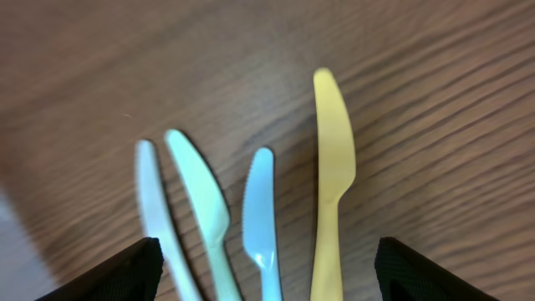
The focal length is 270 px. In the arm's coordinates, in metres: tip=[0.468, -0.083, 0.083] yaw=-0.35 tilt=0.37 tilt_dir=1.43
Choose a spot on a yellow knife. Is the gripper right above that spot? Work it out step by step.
Yellow knife: pixel (337, 166)
Spot straight below the gripper: (275, 193)
Offset right in the picture ~ 0.039 m
Offset up in the picture ~ 0.019 m
Picture right, in the arm's axes = (cos(yaw), sin(yaw)) = (cos(-0.35), sin(-0.35)) = (0.939, -0.343)
Picture up, in the arm's axes = (-sin(yaw), cos(yaw)) = (0.343, 0.939)
Move = offset right * picture right + offset up * picture up = 0.039 * (0.939, -0.343) + 0.019 * (0.343, 0.939) = (0.043, 0.004) m
Target = tip + move = (0.468, -0.083) + (0.043, 0.004) = (0.511, -0.079) m
Length of the move = sqrt(0.043**2 + 0.004**2) = 0.043 m
Lined up (within 0.02 m)? 0.043 >= 0.02, so no
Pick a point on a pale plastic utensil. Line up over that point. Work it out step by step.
Pale plastic utensil: pixel (259, 210)
Spot straight below the gripper: (275, 193)
Offset right in the picture ~ -0.011 m
Offset up in the picture ~ -0.011 m
Picture right, in the arm's axes = (cos(yaw), sin(yaw)) = (cos(-0.35), sin(-0.35)) = (0.939, -0.343)
Picture up, in the arm's axes = (-sin(yaw), cos(yaw)) = (0.343, 0.939)
Move = offset right * picture right + offset up * picture up = -0.011 * (0.939, -0.343) + (-0.011) * (0.343, 0.939) = (-0.014, -0.007) m
Target = tip + move = (0.468, -0.083) + (-0.014, -0.007) = (0.454, -0.090) m
Length of the move = sqrt((-0.014)**2 + (-0.007)**2) = 0.016 m
Lined up before moving (within 0.02 m)? 0.016 < 0.02, so yes
